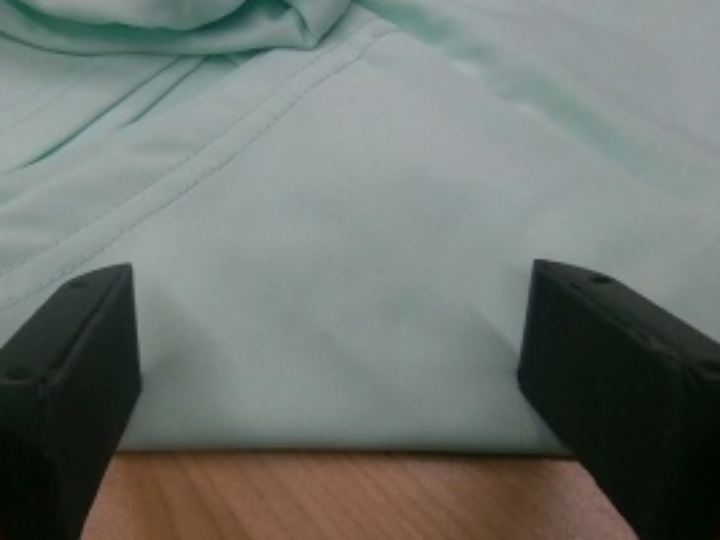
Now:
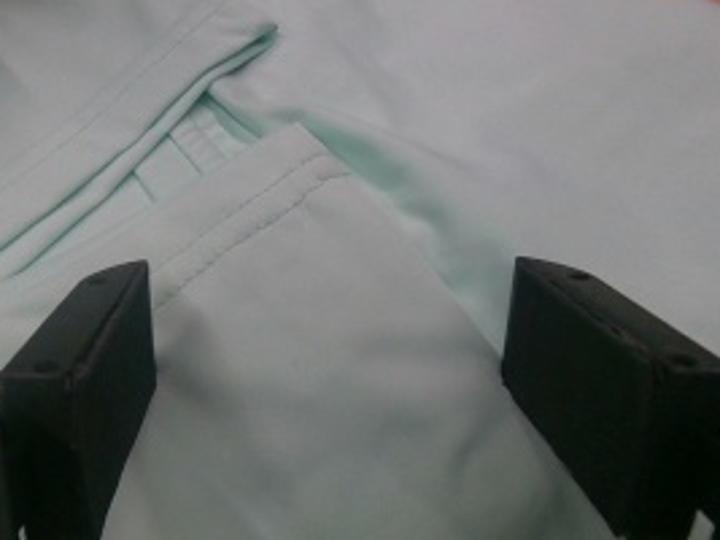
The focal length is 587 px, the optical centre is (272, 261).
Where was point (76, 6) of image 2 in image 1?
out of view
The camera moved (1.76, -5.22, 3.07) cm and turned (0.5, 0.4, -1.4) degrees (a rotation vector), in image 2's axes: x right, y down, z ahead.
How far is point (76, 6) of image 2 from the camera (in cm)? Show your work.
Match in image 1: out of view, so can't triangulate
Depth: about 15.4 cm
